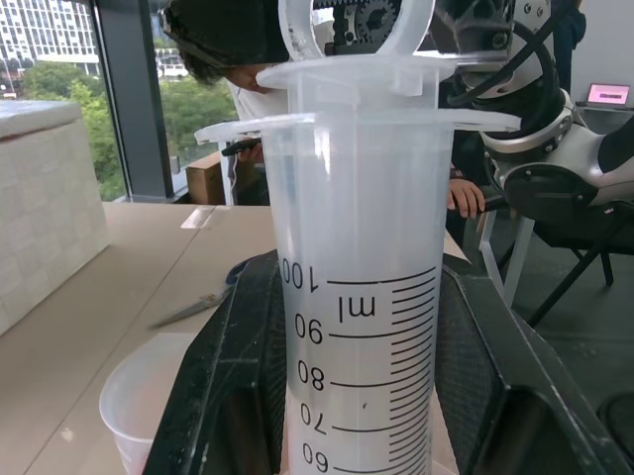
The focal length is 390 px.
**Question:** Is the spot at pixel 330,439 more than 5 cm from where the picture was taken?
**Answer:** Yep

